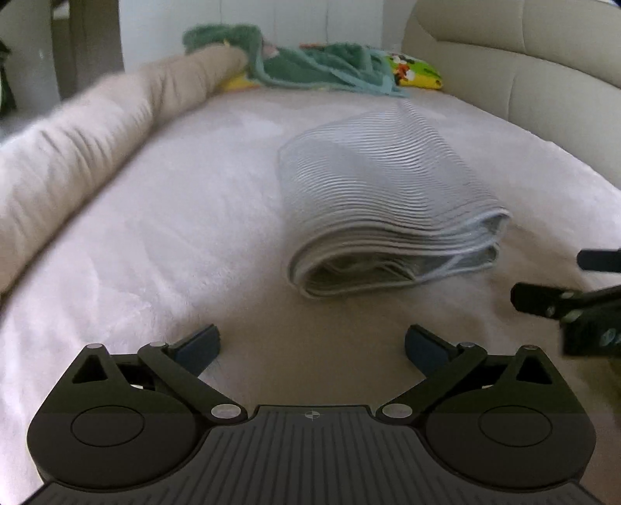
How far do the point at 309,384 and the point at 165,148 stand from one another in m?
0.448

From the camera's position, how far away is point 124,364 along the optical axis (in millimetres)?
76

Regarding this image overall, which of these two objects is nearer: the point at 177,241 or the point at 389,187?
the point at 389,187

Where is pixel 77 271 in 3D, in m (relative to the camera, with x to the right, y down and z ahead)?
(-0.201, 0.013, 0.188)

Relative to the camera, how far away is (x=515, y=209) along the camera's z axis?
10.67 inches

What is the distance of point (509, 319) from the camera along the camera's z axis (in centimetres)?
16.1

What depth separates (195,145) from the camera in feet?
1.368

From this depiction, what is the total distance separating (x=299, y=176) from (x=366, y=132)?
0.080 meters

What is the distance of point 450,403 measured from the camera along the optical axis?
0.194 feet

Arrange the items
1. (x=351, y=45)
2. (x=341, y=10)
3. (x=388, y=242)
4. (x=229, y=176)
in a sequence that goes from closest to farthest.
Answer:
(x=388, y=242)
(x=229, y=176)
(x=351, y=45)
(x=341, y=10)

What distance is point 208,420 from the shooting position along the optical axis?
58mm

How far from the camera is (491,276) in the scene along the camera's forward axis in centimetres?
19.5

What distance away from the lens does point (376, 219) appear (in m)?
0.149

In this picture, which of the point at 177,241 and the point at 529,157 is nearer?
the point at 177,241

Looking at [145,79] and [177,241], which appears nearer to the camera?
[177,241]

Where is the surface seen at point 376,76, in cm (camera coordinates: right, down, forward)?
(21.7, -61.2, 84.1)

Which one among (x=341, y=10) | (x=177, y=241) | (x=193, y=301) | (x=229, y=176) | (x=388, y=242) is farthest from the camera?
(x=341, y=10)

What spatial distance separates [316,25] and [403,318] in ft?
8.030

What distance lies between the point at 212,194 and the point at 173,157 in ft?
0.549

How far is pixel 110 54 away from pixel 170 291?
3935 mm

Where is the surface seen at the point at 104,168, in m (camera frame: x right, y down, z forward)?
(-0.289, -0.122, 0.314)

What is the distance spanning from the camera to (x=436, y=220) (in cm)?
15.9

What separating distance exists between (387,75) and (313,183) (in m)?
1.045
